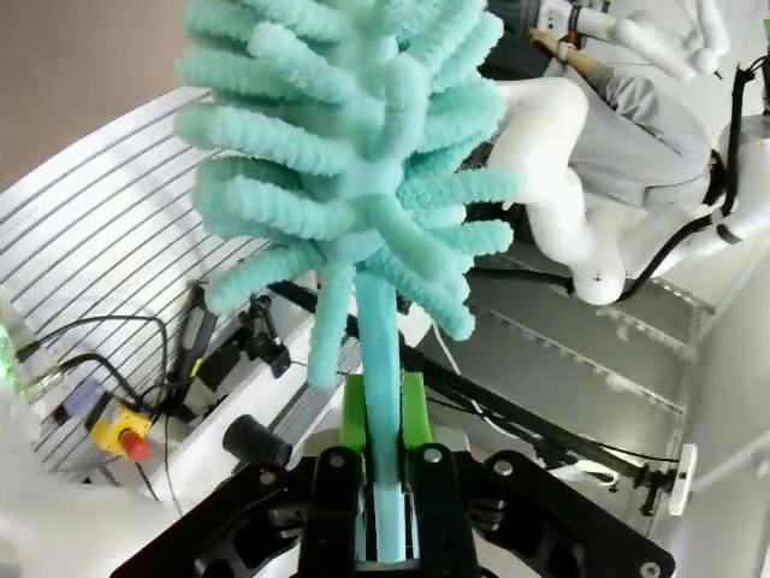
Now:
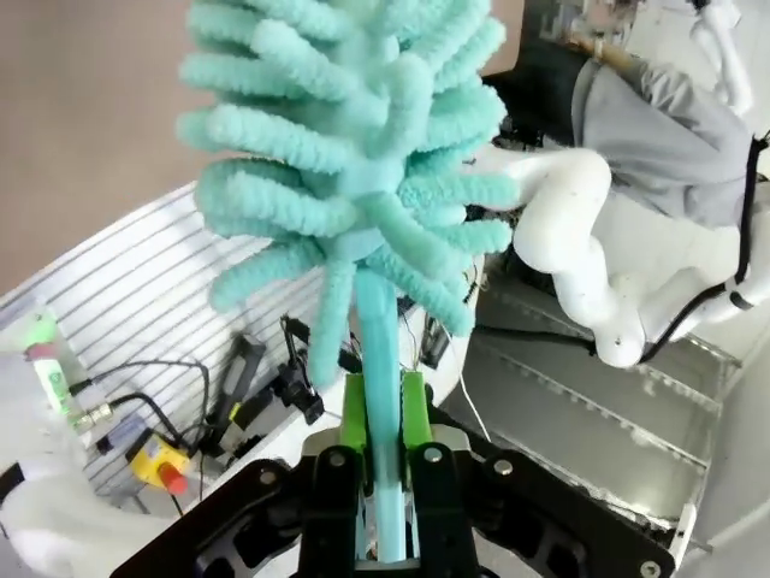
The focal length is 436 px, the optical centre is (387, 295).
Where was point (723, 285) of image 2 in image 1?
[709, 218]
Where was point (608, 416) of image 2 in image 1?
[582, 361]
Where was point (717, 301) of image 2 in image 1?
[703, 235]
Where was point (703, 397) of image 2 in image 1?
[677, 343]
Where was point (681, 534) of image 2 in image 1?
[683, 475]
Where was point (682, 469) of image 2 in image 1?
[659, 414]
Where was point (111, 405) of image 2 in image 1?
[62, 368]
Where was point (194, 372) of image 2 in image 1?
[150, 328]
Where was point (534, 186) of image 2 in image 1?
[508, 114]
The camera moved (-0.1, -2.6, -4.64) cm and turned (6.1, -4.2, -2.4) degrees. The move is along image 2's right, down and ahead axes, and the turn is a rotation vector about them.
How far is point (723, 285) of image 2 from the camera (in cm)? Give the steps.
In image 1: (709, 218)
Lens distortion: too large to triangulate
Estimated depth ≈ 57.9 cm
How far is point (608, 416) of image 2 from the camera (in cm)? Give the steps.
In image 1: (582, 361)
Lens distortion: too large to triangulate
Estimated depth ≈ 278.3 cm
